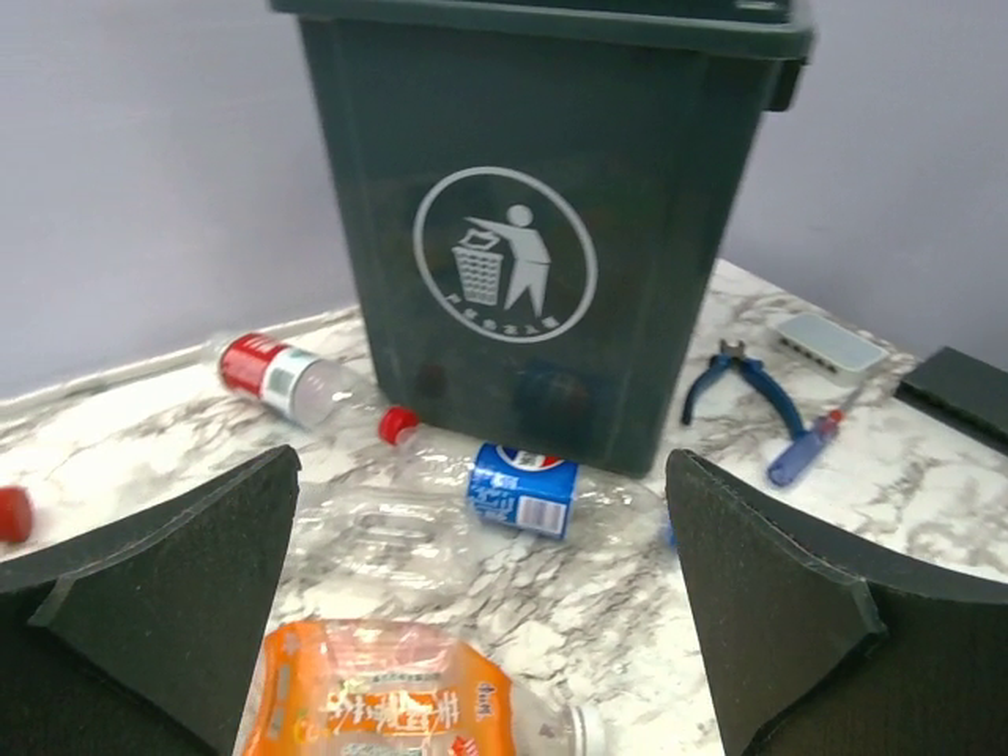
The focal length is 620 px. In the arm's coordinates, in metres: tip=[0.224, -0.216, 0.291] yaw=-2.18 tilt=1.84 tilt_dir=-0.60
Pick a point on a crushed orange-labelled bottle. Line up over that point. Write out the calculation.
Crushed orange-labelled bottle: pixel (352, 685)
Where the gripper would land: below the picture
Error right in the picture ~ -0.072 m
Error up in the picture ~ 0.069 m
Picture right, in the arm's axes = (cos(yaw), sin(yaw)) = (cos(-2.18), sin(-2.18)) = (-0.572, -0.820)
Picture up, in the arm's axes = (-sin(yaw), cos(yaw)) = (0.820, -0.572)
Move = error right * picture right + error up * picture up = -0.072 * (-0.572, -0.820) + 0.069 * (0.820, -0.572) = (0.098, 0.020) m
Target = tip + move = (0.224, -0.216) + (0.098, 0.020) = (0.322, -0.196) m
Length of the move = sqrt(0.098**2 + 0.020**2) = 0.100 m
Already lined up (within 0.02 m)? 0.100 >= 0.02, so no
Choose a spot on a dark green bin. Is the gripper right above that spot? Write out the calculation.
Dark green bin: pixel (537, 158)
Where the gripper would land: below the picture
Error right in the picture ~ 0.023 m
Error up in the picture ~ 0.267 m
Picture right, in the arm's axes = (cos(yaw), sin(yaw)) = (cos(-2.18), sin(-2.18)) = (-0.572, -0.820)
Picture up, in the arm's axes = (-sin(yaw), cos(yaw)) = (0.820, -0.572)
Move = error right * picture right + error up * picture up = 0.023 * (-0.572, -0.820) + 0.267 * (0.820, -0.572) = (0.206, -0.172) m
Target = tip + move = (0.224, -0.216) + (0.206, -0.172) = (0.430, -0.388) m
Length of the move = sqrt(0.206**2 + (-0.172)**2) = 0.268 m
Lined up (within 0.02 m)? 0.268 >= 0.02, so no
